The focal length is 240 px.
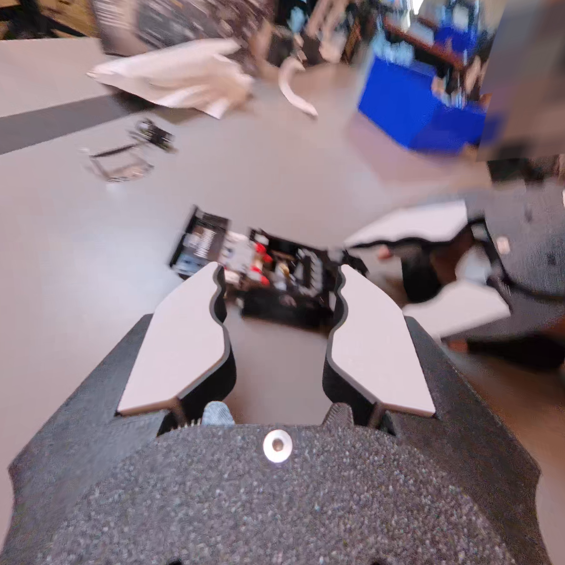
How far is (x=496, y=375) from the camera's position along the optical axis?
0.743 ft

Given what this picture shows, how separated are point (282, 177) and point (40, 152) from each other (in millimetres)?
239

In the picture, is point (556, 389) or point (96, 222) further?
point (556, 389)

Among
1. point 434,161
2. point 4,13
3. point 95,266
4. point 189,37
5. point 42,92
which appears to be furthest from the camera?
point 4,13

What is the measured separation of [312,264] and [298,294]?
35 mm

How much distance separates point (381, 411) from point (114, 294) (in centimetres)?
17.7

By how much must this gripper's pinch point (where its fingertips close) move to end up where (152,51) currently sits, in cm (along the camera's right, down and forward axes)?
(-20.1, -35.2, 22.6)

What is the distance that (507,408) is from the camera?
0.687 ft

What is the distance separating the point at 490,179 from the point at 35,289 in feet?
2.710

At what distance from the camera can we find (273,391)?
160 millimetres

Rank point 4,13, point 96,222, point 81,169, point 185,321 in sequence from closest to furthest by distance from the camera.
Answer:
point 185,321 → point 96,222 → point 81,169 → point 4,13

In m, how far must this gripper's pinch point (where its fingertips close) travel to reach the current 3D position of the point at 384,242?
0.108

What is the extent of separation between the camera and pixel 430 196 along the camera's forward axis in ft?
1.343

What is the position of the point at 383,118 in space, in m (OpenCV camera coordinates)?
(0.229, -0.371, 0.538)

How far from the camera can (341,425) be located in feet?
0.183

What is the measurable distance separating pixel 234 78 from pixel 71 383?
17.21 inches

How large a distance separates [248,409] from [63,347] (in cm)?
11.5

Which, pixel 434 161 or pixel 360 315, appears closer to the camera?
pixel 360 315

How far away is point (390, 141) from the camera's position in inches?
20.26

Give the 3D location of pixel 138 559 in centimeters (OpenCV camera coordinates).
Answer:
(-2.2, 4.2, 3.6)

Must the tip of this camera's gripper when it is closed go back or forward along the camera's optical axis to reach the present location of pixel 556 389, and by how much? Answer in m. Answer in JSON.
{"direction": "forward", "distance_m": 0.097}

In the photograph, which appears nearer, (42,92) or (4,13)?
(42,92)

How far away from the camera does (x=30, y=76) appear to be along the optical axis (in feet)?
0.888

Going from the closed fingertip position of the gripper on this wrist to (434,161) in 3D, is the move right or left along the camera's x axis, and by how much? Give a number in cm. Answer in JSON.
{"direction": "right", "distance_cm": 33.4}

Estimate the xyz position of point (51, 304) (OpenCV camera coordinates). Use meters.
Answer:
(-0.146, 0.014, 0.150)

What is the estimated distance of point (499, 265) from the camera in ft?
0.503

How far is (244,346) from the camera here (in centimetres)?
17.1
